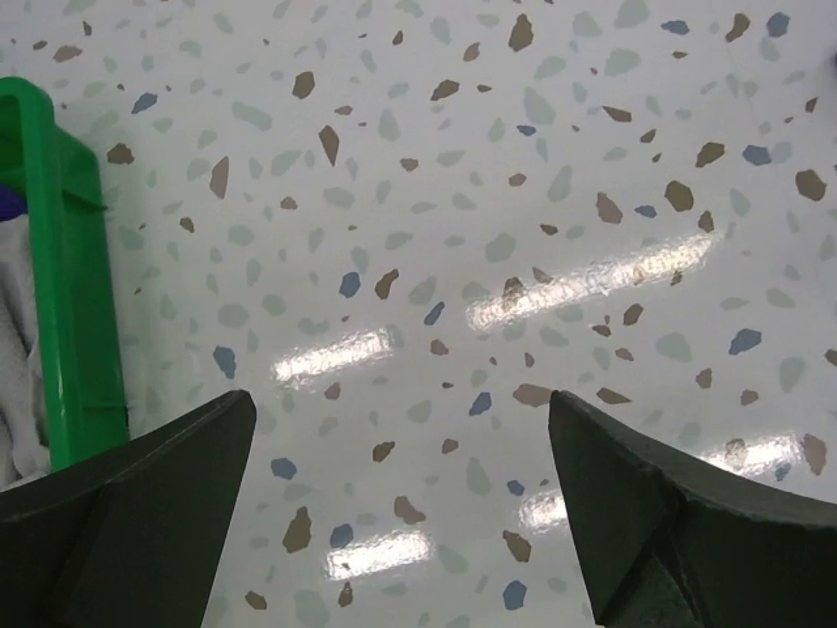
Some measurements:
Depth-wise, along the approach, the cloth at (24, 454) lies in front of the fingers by 4.5 cm.
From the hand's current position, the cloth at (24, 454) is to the left.
